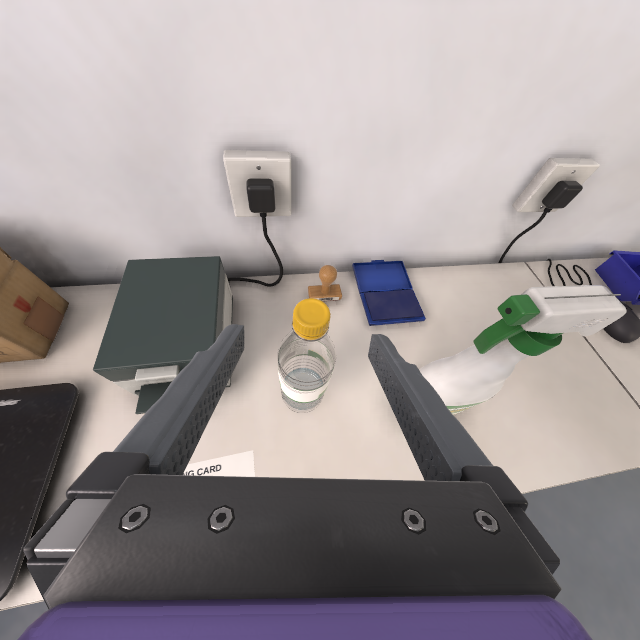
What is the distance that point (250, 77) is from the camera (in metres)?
0.273

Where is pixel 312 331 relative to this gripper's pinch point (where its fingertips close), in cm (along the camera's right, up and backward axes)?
(0.2, 0.5, -3.8)

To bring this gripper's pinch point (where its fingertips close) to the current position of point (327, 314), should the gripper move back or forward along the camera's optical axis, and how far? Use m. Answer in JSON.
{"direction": "forward", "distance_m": 0.043}

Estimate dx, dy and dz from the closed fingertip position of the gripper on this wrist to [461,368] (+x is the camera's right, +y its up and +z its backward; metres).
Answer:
(0.155, -0.037, -0.100)

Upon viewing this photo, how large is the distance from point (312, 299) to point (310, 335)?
3.1 centimetres

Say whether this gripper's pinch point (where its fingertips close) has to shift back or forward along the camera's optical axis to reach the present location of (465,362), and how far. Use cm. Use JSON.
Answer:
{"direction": "forward", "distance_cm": 9.8}

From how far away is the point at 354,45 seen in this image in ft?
0.870

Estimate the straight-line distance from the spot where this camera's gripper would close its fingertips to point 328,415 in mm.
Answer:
245

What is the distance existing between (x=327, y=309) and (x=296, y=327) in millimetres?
30

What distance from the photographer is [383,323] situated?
0.466 meters

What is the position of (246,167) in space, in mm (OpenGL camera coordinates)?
(-93, 194, -327)

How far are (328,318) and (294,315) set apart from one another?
28mm

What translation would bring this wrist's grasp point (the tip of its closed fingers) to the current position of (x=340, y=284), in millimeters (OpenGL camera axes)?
(49, 85, -348)

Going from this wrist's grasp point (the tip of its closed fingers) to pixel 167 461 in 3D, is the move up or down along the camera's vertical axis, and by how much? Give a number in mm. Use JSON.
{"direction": "down", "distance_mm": 25}

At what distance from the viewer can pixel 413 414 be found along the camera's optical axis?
0.333 feet

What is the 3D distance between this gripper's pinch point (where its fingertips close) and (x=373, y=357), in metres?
0.043

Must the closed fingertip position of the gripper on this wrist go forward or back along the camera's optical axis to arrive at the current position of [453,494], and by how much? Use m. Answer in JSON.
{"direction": "back", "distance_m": 0.111}

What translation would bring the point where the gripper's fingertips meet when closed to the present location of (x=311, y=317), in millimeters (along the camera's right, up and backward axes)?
(1, 16, -40)

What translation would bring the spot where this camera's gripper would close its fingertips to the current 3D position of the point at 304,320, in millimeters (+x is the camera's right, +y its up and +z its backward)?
(-5, 13, -38)

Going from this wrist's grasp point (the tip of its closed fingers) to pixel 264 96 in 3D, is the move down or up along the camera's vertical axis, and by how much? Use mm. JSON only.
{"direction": "up", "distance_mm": 264}
